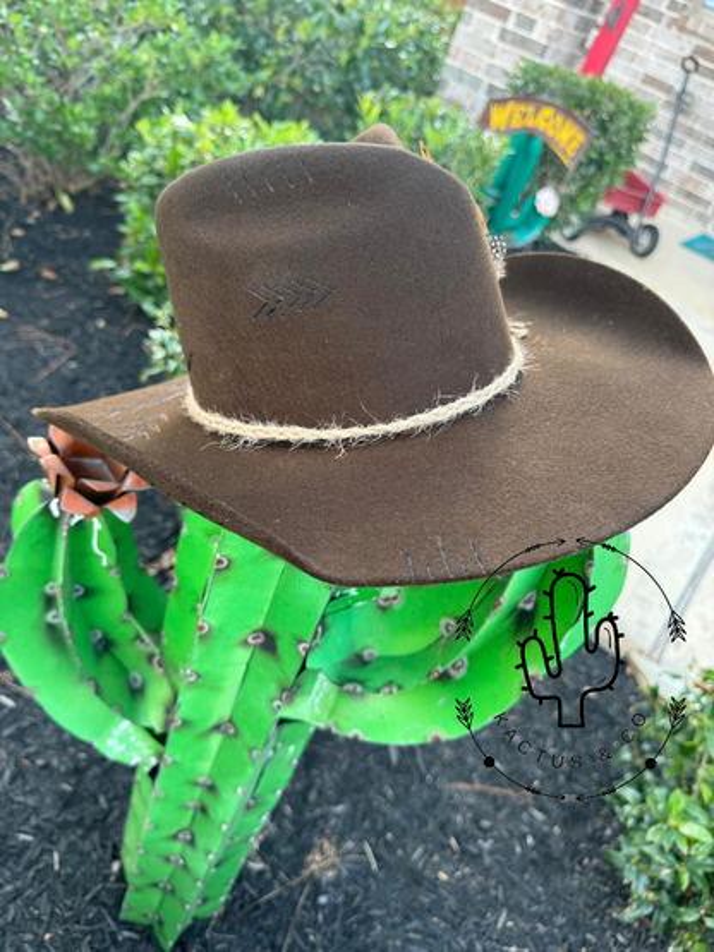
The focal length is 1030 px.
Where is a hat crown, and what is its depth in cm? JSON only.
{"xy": [332, 282], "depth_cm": 52.9}
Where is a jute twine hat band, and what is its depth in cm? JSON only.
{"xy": [359, 431], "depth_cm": 54.2}
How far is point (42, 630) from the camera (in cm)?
68.5
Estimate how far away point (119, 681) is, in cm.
71.7
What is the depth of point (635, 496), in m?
0.523
